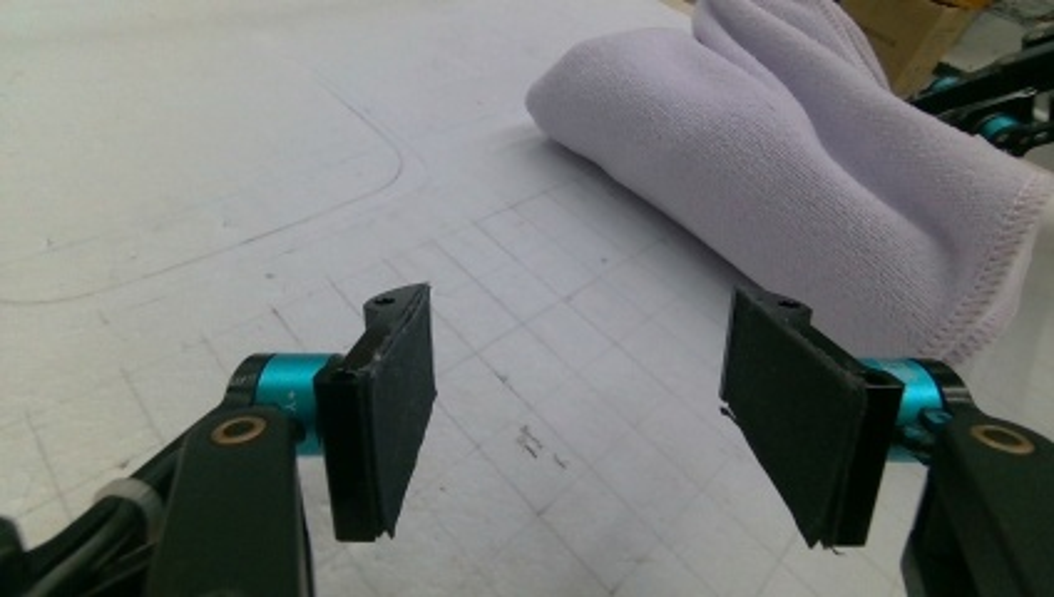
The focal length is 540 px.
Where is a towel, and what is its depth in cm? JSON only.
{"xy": [799, 175], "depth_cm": 18.2}
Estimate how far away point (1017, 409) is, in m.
0.190
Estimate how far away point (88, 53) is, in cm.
23.9
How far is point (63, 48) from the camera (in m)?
0.237
